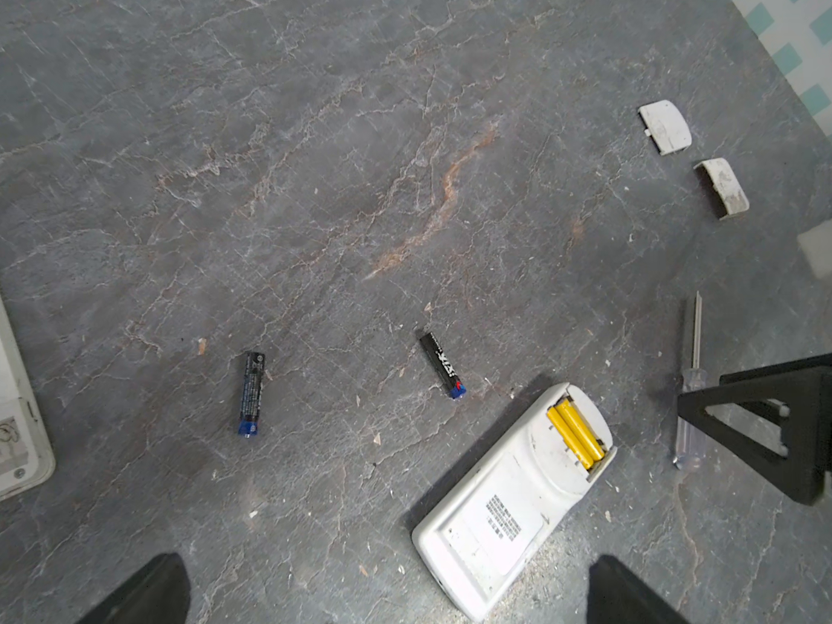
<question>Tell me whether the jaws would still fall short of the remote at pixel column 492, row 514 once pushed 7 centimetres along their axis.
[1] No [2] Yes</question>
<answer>2</answer>
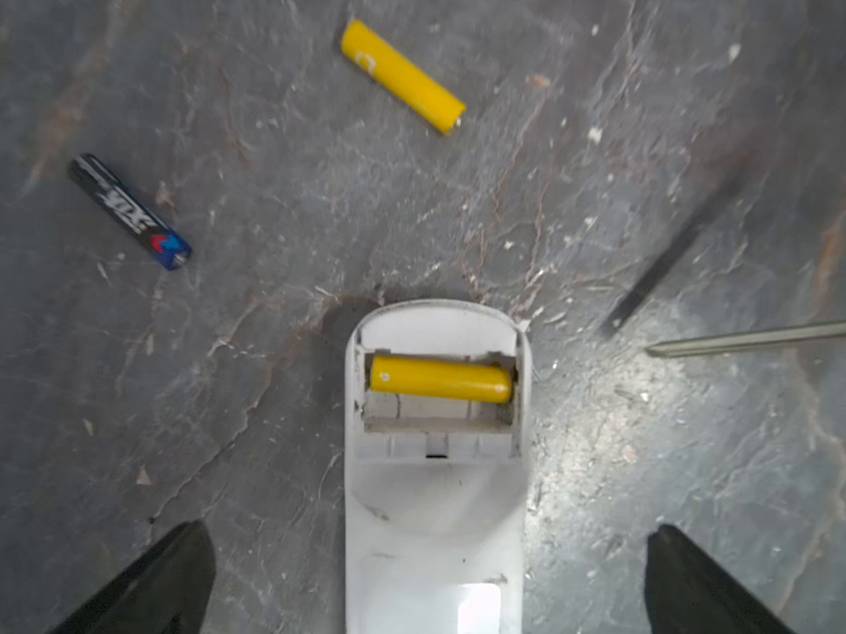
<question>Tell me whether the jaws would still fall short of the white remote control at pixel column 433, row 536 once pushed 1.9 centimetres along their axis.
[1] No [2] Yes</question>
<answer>2</answer>
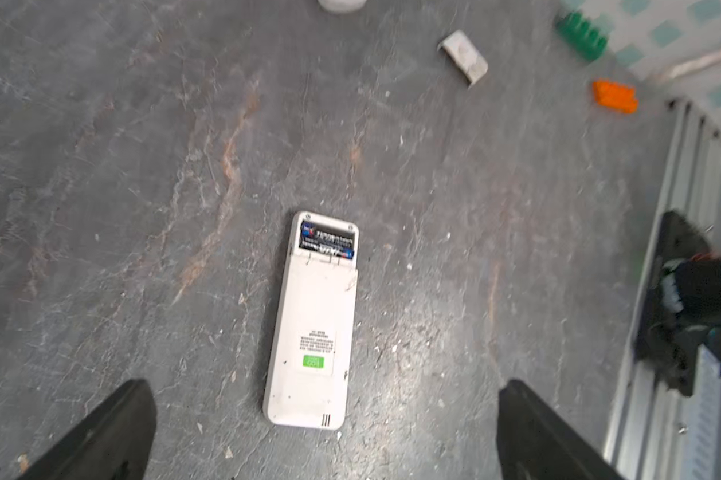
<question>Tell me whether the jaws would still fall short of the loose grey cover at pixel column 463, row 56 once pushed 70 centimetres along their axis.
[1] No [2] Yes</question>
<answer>1</answer>
